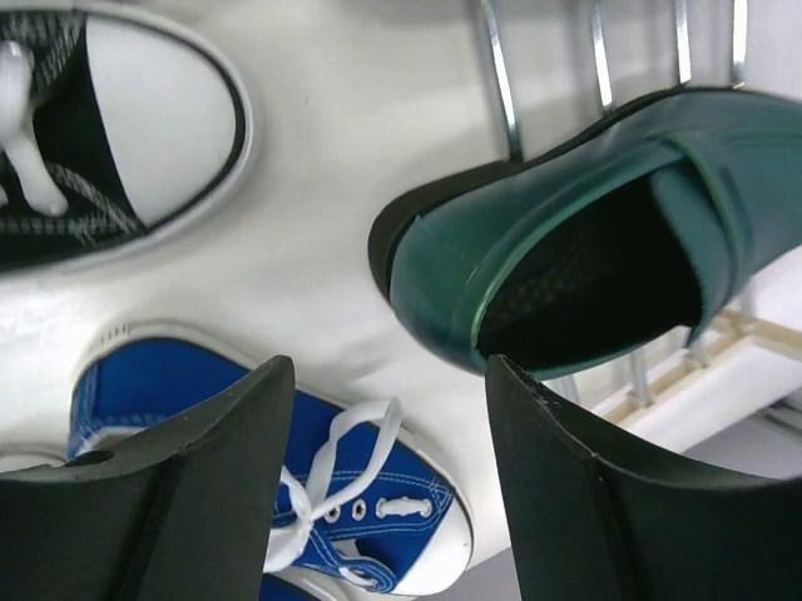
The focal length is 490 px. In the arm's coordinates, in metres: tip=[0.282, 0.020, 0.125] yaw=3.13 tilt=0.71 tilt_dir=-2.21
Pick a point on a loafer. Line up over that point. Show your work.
Loafer: pixel (555, 262)
Where the gripper would land: (291, 282)
Error right in the image ≈ 0.121 m
Error up in the image ≈ 0.010 m
Image right, in the arm's axes = (cos(yaw), sin(yaw)) = (cos(3.13), sin(3.13)) = (-1.000, 0.012)
Image up, in the arm's axes = (-sin(yaw), cos(yaw)) = (-0.012, -1.000)
Move = error right × image right + error up × image up = 0.121 × (-1.000, 0.012) + 0.010 × (-0.012, -1.000) = (-0.121, -0.009) m
New position = tip + move = (0.282, 0.020) + (-0.121, -0.009) = (0.161, 0.011) m
Distance to move = √((-0.121)² + (-0.009)²) = 0.121 m
Lined up already (within 0.02 m)? 0.121 ≥ 0.02, so no
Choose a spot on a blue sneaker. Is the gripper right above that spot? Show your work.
Blue sneaker: pixel (371, 513)
Where the gripper would land: (291, 282)
Error right in the image ≈ 0.020 m
Error up in the image ≈ -0.109 m
Image right, in the arm's axes = (cos(yaw), sin(yaw)) = (cos(3.13), sin(3.13)) = (-1.000, 0.012)
Image up, in the arm's axes = (-sin(yaw), cos(yaw)) = (-0.012, -1.000)
Move = error right × image right + error up × image up = 0.020 × (-1.000, 0.012) + (-0.109) × (-0.012, -1.000) = (-0.019, 0.109) m
New position = tip + move = (0.282, 0.020) + (-0.019, 0.109) = (0.263, 0.129) m
Distance to move = √((-0.019)² + 0.109²) = 0.111 m
Lined up (within 0.02 m)? 0.111 ≥ 0.02, so no
